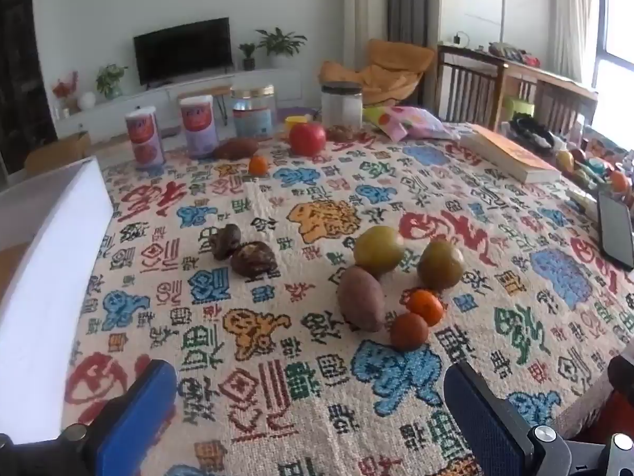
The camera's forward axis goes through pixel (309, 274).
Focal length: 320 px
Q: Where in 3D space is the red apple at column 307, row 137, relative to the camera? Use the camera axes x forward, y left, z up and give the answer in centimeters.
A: (53.7, 0.0, 23.4)
